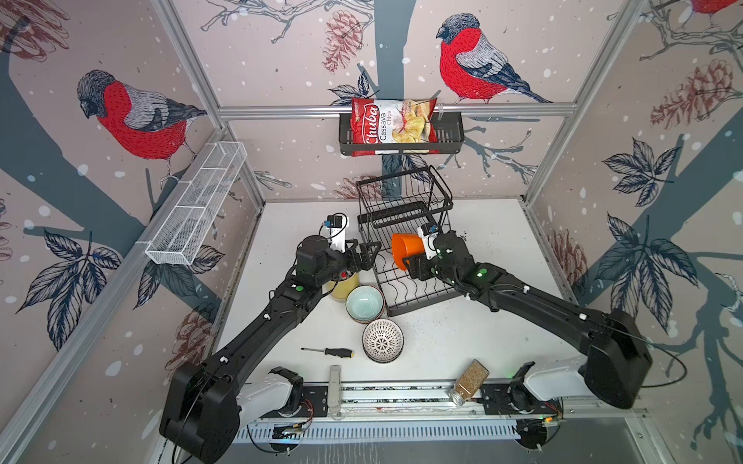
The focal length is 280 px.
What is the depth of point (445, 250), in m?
0.618
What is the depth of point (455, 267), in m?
0.614
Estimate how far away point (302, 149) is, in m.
1.093
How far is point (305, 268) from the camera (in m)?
0.596
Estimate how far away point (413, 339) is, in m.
0.855
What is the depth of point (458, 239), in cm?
62.0
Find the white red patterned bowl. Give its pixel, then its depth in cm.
(380, 337), 81.7 cm
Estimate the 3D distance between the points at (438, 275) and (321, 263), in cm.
28.8
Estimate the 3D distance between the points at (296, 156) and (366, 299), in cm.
62.7
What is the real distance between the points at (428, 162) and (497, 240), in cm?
41.5
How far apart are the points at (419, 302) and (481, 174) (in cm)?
62.1
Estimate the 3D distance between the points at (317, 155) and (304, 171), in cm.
10.3
